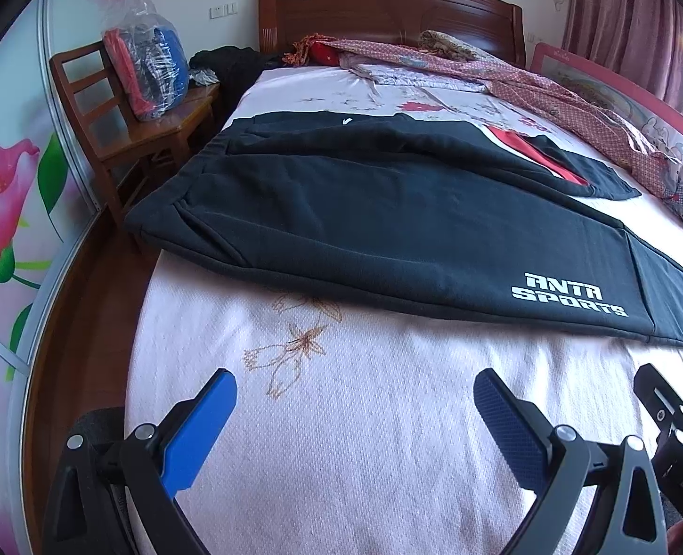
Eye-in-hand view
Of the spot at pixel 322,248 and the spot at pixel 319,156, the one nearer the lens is the spot at pixel 322,248.
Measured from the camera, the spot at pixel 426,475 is 12 cm away.
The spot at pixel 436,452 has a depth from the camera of 13 cm.
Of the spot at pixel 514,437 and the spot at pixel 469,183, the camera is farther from the spot at pixel 469,183.
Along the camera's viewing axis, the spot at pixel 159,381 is 15 cm out.
